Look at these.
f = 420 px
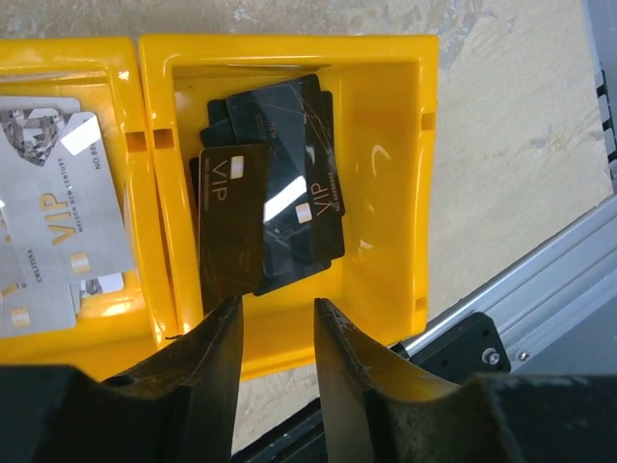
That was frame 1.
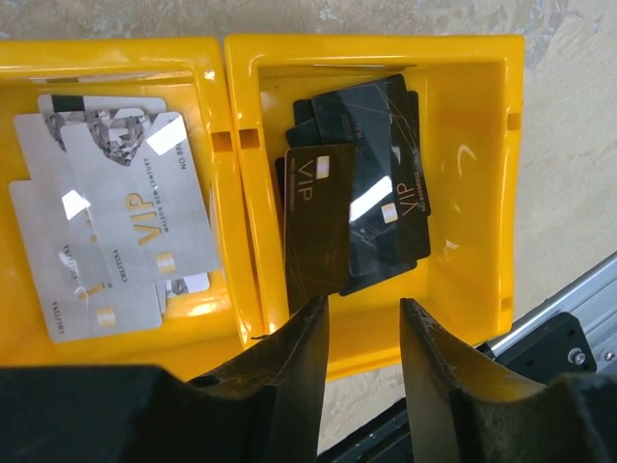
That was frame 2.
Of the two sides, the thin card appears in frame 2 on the left.
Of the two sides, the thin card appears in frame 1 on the left.
